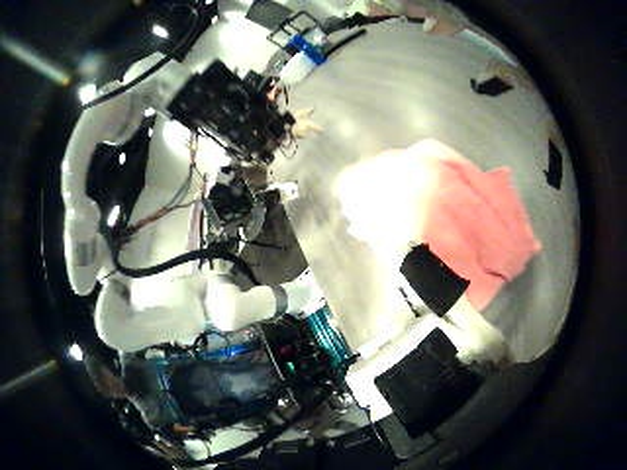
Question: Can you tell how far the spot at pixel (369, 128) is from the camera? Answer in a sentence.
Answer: The range from the camera to the spot at pixel (369, 128) is 31.8 cm.

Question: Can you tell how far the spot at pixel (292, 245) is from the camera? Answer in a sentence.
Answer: The range from the camera to the spot at pixel (292, 245) is 163.2 cm.

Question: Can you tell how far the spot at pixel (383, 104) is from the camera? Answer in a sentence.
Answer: The range from the camera to the spot at pixel (383, 104) is 29.0 cm.

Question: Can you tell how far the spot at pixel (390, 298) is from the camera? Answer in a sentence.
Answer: The range from the camera to the spot at pixel (390, 298) is 24.8 cm.

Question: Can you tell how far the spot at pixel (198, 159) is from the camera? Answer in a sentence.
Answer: The range from the camera to the spot at pixel (198, 159) is 325.8 cm.

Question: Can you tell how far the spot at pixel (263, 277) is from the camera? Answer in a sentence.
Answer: The range from the camera to the spot at pixel (263, 277) is 199.9 cm.

